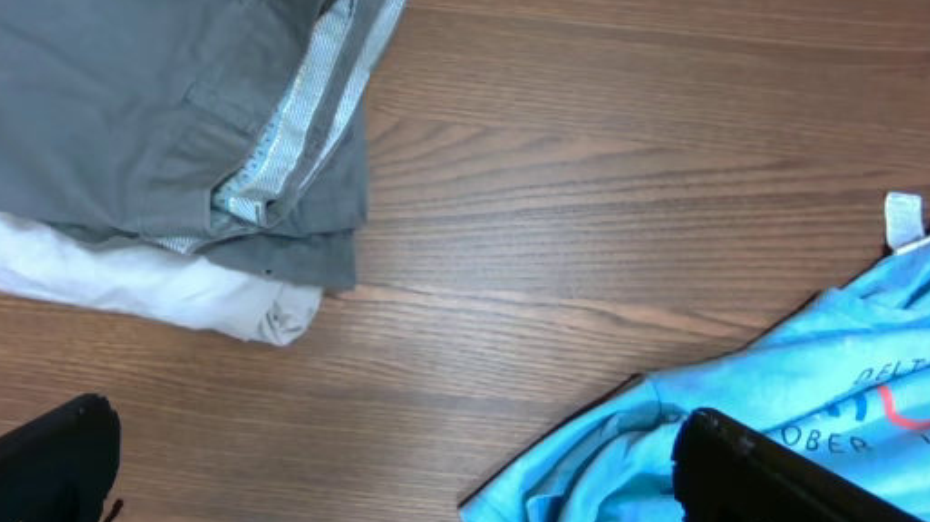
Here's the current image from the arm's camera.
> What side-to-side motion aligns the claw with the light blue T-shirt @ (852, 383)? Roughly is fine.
Close to 0.31 meters to the right.
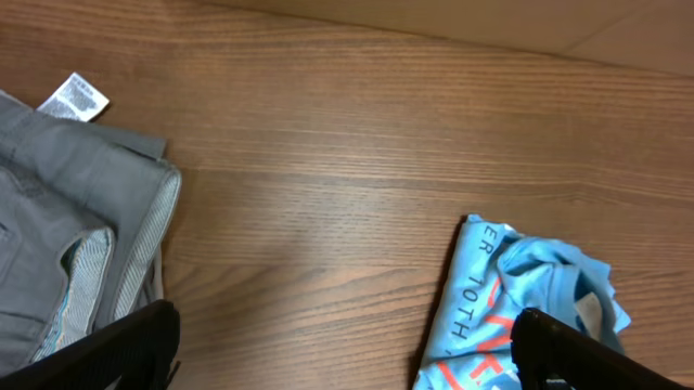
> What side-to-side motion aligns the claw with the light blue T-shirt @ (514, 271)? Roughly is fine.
Close to 0.16 meters to the right.
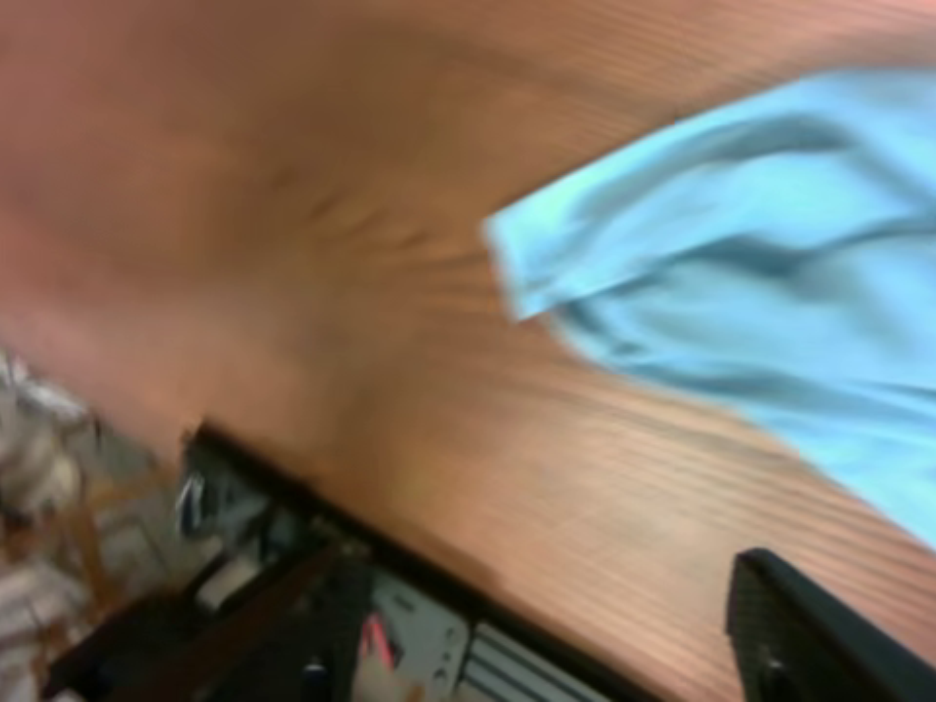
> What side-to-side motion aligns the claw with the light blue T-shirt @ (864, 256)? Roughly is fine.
Close to 0.12 meters to the right.
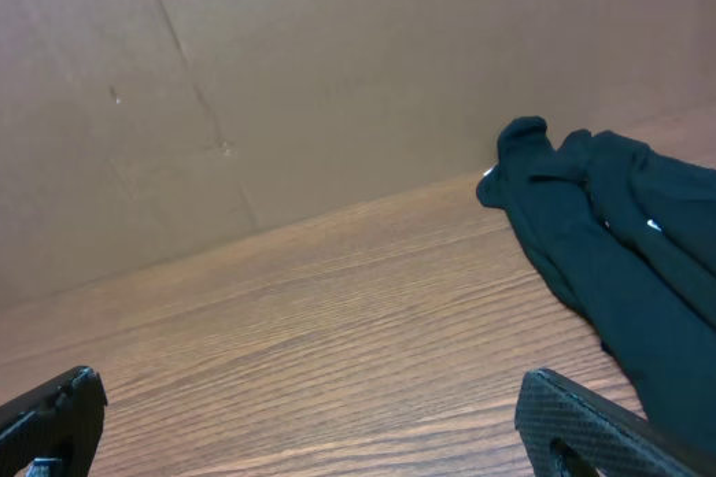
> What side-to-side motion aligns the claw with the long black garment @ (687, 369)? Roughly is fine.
Close to 0.21 meters to the right.
